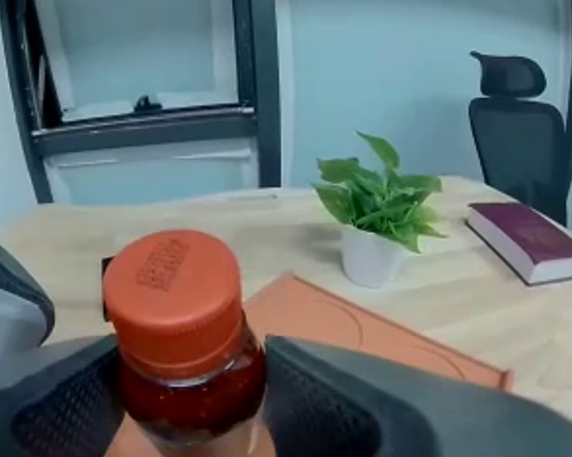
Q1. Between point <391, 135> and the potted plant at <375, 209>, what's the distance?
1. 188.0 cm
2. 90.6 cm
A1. 2. 90.6 cm

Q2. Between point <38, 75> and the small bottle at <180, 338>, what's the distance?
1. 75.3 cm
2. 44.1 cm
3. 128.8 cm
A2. 3. 128.8 cm

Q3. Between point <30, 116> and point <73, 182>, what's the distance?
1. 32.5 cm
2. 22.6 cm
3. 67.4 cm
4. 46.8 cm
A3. 1. 32.5 cm

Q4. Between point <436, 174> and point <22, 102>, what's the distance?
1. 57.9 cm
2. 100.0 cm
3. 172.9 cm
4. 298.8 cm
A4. 3. 172.9 cm

